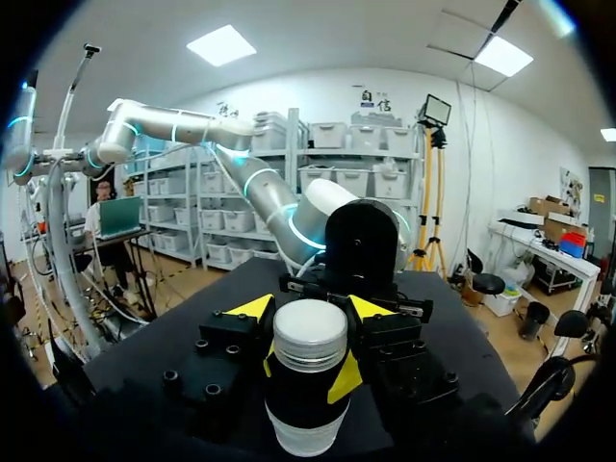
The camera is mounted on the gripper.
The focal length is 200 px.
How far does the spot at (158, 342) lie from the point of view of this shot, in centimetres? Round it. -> 25 cm
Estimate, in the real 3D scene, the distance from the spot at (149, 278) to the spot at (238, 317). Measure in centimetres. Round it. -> 213 cm
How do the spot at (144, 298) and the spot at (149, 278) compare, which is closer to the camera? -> The spot at (144, 298)
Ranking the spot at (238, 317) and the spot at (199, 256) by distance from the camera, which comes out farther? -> The spot at (199, 256)
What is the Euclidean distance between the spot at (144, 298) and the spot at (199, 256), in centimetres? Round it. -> 119 cm
